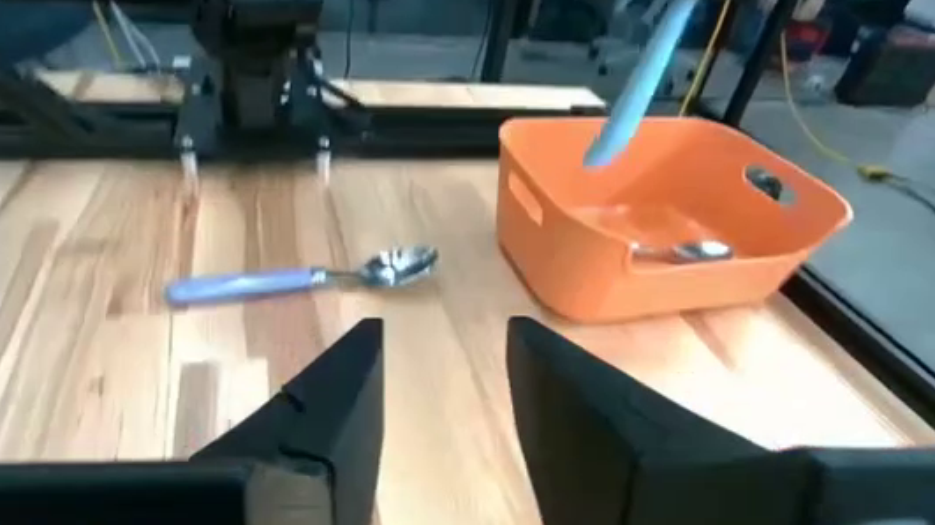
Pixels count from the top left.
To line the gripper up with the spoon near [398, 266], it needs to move 0.009 m left.
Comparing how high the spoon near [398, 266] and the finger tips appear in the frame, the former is higher.
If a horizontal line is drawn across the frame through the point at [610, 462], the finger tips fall above it.
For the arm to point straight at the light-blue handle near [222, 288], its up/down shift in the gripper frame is 0.087 m down.
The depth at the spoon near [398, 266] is 0.362 m.
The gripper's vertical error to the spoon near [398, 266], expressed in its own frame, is 0.085 m down.
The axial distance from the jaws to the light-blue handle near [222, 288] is 0.211 m.
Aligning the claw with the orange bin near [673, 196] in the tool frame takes 0.214 m right and 0.070 m down.
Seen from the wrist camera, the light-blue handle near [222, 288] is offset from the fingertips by 0.114 m left.
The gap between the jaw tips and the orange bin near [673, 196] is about 0.418 m.
